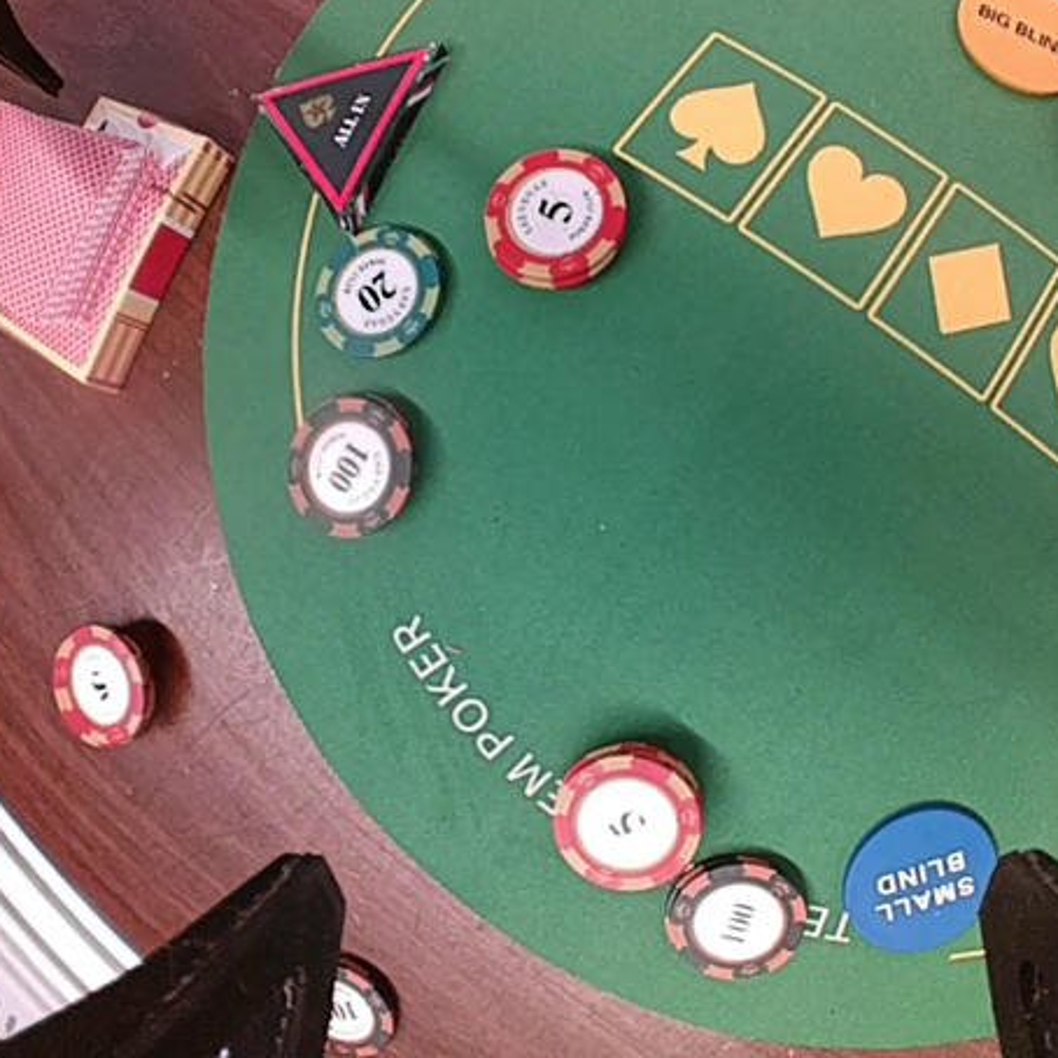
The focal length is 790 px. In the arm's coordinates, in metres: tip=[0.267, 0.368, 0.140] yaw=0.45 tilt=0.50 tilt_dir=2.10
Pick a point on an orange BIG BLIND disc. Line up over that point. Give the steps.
Orange BIG BLIND disc: at (1024, 38)
Going straight down, the gripper lands at: (682, 727)
Gap right in the picture ≈ 0.124 m
Gap up in the picture ≈ 0.217 m
Picture right, in the arm's axes = (cos(yaw), sin(yaw)) = (cos(0.45), sin(0.45)) = (0.900, 0.435)
Picture up, in the arm's axes = (-sin(yaw), cos(yaw)) = (-0.435, 0.900)
Move = gap right · picture right + gap up · picture up = 0.124 · (0.900, 0.435) + 0.217 · (-0.435, 0.900) = (0.017, 0.249) m
New position = tip + move = (0.267, 0.368) + (0.017, 0.249) = (0.284, 0.617) m
Length of the move = √(0.017² + 0.249²) = 0.250 m
Lined up before moving (within 0.02 m)? 0.250 ≥ 0.02, so no
